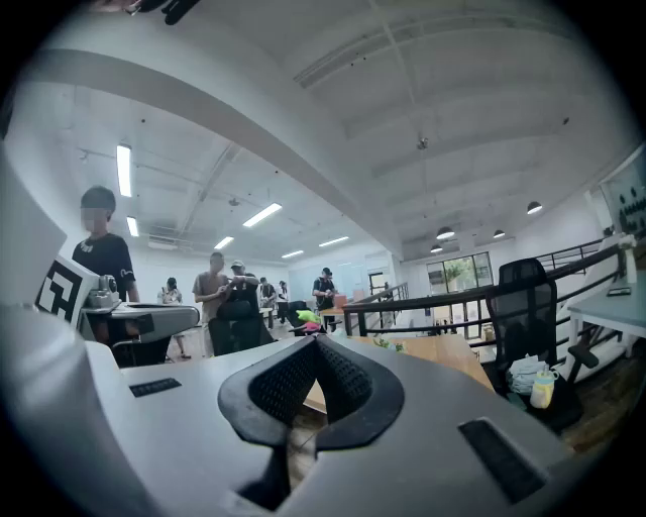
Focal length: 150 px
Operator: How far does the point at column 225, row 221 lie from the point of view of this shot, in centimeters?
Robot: 436.9 centimeters
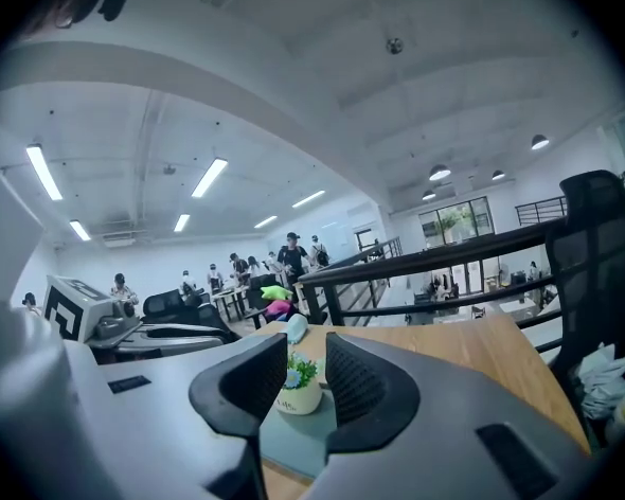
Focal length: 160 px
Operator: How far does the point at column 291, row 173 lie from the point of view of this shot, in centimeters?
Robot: 439.7 centimeters
